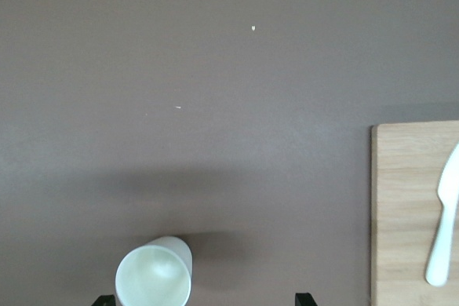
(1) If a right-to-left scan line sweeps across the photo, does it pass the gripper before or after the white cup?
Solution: before
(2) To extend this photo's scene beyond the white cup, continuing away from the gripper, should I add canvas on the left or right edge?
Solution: left
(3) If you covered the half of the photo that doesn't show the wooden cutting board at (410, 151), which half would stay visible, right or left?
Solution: right
